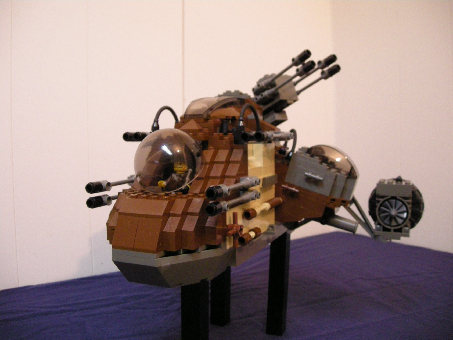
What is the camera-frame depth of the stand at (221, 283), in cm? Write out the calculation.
Edge pixels: (282, 233), (281, 334)
Physical span across the view ≈ 9.5 cm
Span in the image = √((282 - 281)² + (334 - 233)²) = 101 px
Focal length ≈ 460 px
Distance from the camera = focal length × physical span / span in the image = 460 × 9.5 / 101 = 43.3 cm
